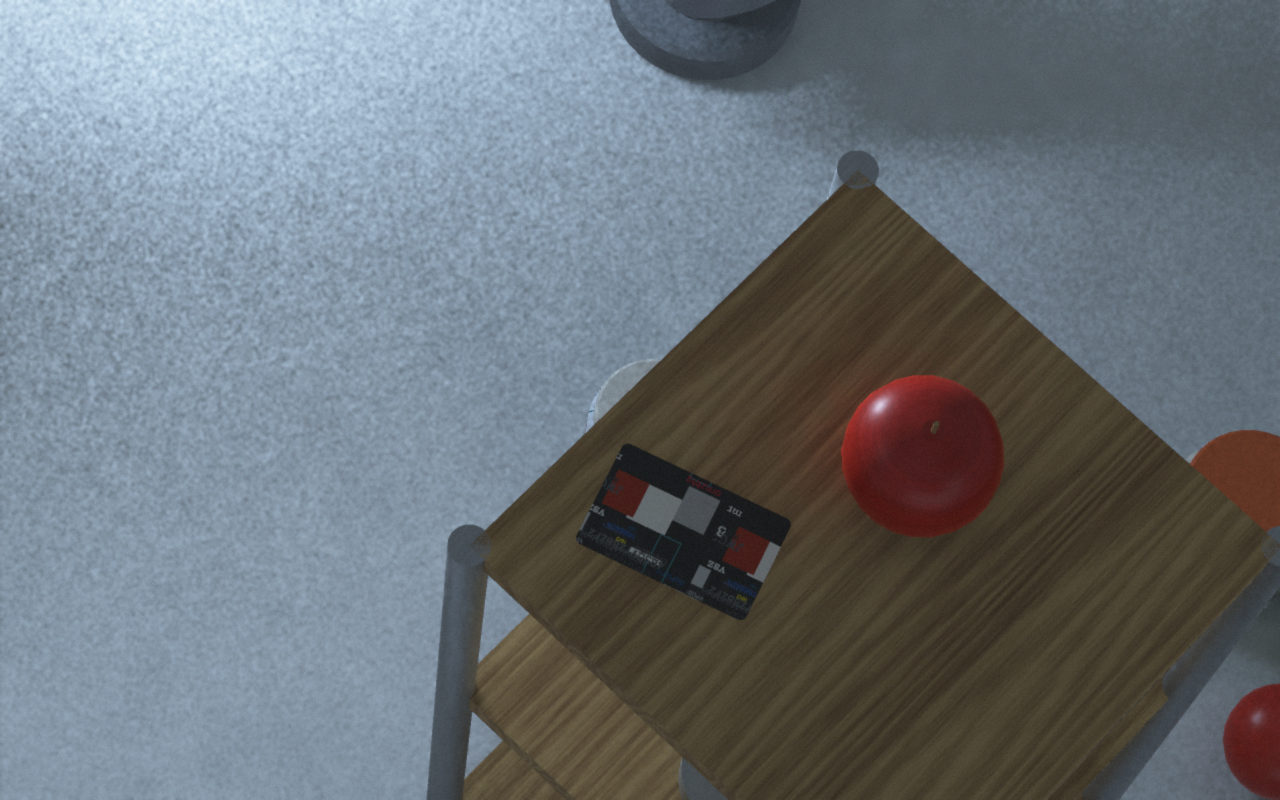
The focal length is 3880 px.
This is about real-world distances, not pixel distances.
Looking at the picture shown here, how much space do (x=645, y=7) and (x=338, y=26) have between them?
190 mm

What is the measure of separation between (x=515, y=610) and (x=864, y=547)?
513 mm

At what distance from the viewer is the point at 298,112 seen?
2356mm

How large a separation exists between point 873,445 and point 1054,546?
0.111 m

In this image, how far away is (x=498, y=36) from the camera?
2.383 meters

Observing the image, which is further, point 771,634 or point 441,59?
point 441,59

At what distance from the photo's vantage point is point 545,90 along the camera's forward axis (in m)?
2.373

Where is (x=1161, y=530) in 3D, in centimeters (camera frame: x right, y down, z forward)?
(24.1, 6.0, 179.0)

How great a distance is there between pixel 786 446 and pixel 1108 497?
15.1 centimetres

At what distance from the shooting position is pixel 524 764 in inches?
86.92

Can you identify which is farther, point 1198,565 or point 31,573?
point 31,573

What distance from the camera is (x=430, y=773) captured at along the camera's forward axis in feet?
6.990

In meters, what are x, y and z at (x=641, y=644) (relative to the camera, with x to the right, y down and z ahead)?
(0.001, 0.111, 1.753)

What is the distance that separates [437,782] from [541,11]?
1.714ft

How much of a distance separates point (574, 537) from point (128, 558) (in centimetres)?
55.2

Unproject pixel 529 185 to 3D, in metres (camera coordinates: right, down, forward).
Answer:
(-0.067, -0.130, 2.350)

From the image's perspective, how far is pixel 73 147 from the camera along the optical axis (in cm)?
233.7

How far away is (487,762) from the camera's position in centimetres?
220.7

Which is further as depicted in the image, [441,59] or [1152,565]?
[441,59]

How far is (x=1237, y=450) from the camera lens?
2206 millimetres

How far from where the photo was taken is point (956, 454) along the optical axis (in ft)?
5.661
